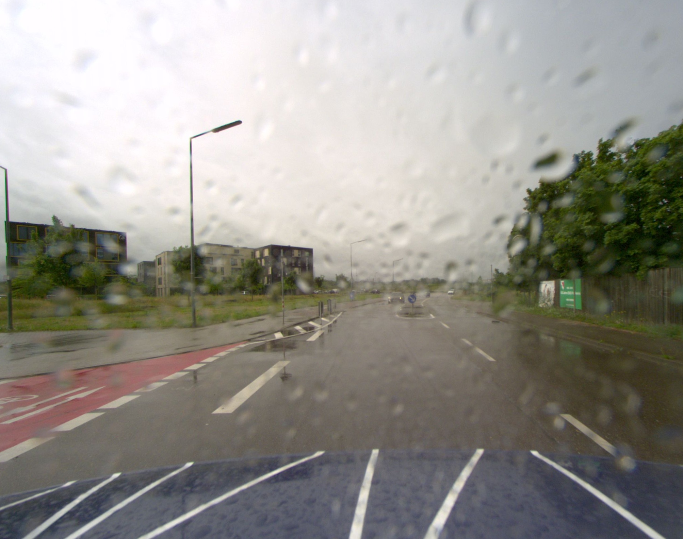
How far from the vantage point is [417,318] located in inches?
695

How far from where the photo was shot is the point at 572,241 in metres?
11.7

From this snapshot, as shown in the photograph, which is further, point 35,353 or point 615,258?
point 615,258

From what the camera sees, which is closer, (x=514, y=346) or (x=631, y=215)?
(x=514, y=346)

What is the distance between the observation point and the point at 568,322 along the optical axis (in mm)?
12374

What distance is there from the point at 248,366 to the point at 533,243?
22.0 m

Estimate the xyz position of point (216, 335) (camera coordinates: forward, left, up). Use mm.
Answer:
(12426, 4711, -2610)

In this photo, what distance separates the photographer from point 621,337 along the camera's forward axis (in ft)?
28.3

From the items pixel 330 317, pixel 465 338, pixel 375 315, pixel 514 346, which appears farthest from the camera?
pixel 375 315

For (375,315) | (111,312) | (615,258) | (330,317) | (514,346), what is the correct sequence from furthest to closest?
1. (111,312)
2. (375,315)
3. (330,317)
4. (615,258)
5. (514,346)

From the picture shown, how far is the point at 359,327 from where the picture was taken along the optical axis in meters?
14.3

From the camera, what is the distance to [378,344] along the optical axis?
9.47 meters

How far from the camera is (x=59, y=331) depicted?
1520cm

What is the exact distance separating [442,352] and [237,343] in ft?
22.5

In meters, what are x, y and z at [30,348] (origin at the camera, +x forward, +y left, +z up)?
(11.10, 9.93, -2.61)

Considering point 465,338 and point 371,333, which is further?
point 371,333

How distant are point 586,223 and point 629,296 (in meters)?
3.10

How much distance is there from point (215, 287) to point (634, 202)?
231ft

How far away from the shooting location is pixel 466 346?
8421mm

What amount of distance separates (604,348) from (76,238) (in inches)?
1249

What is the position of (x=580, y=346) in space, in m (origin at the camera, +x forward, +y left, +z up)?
(8.24, -7.11, -2.25)

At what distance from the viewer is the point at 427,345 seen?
8.70m

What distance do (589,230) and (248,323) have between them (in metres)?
15.5
